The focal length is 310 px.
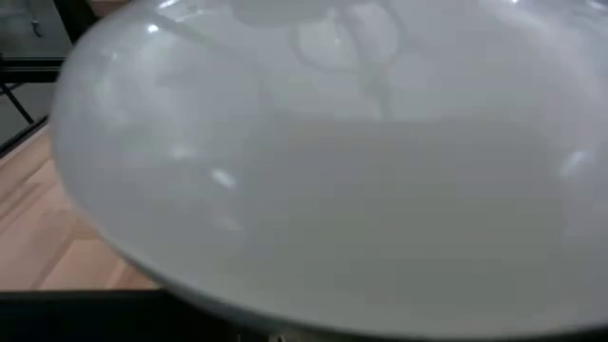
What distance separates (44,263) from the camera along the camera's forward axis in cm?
21.4

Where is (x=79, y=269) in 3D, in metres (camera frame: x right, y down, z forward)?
(-0.157, 0.068, 0.210)

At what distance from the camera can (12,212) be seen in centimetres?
25.4

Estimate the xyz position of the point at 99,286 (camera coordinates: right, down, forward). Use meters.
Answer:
(-0.136, 0.076, 0.200)

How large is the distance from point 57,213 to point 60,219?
1.0cm

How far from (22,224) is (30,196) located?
0.039 m

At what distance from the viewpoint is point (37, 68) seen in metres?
0.487

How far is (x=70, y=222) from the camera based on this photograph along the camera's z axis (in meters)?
0.245

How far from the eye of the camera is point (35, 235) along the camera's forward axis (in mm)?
234

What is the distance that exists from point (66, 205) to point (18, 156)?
0.399 ft

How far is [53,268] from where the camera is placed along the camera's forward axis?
21.1 cm

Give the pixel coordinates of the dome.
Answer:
(323, 162)

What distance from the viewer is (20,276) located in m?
0.205

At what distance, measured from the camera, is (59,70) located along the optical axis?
0.482 m
